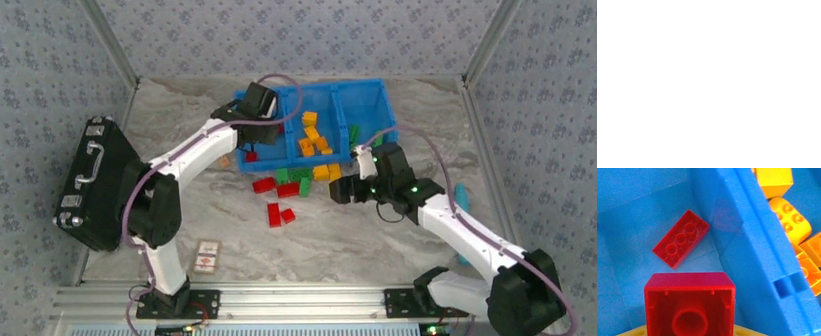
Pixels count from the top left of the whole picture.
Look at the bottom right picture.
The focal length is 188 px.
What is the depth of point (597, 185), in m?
0.196
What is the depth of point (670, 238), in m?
0.217
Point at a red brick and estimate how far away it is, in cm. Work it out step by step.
Location: (689, 326)
Edges: (647, 325), (733, 325)
Size in the image = 733 − 647 = 86 px
Real size ≈ 3.1 cm
Distance from the camera = focal length × real size / size in the image = 188 × 3.1 / 86 = 6.8 cm
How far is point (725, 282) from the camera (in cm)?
6.9
